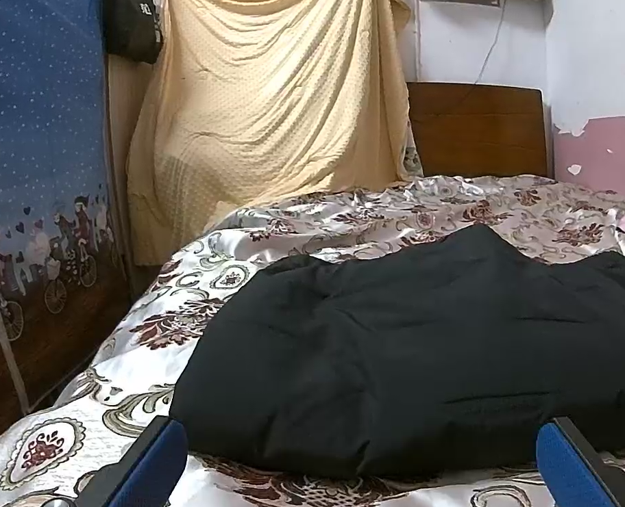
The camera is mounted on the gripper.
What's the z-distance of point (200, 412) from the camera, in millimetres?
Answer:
195 millimetres
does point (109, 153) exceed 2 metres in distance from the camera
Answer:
No
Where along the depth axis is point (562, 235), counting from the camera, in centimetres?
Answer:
90.7 centimetres
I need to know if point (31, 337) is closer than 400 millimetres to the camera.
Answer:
No
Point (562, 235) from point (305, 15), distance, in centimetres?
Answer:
151.5 centimetres
